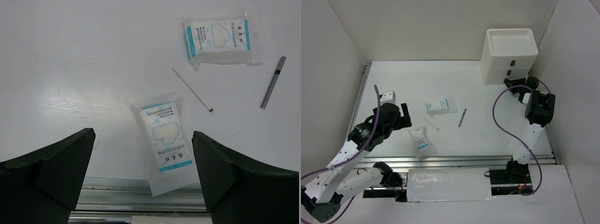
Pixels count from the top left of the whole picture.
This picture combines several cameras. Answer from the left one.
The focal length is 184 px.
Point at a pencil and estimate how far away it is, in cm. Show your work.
Pixel: (272, 82)
Edges: (262, 108), (283, 56)
Apparent size = sqrt((283 - 262)^2 + (108 - 56)^2) = 56 px
Physical size: about 12.9 cm
Depth = focal length * physical size / apparent size = 184 * 12.9 / 56 = 42.4 cm
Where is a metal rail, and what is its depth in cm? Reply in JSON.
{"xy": [140, 191], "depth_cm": 36.6}
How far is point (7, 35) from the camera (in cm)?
33.0
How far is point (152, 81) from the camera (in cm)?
36.5
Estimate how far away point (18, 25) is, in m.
0.334
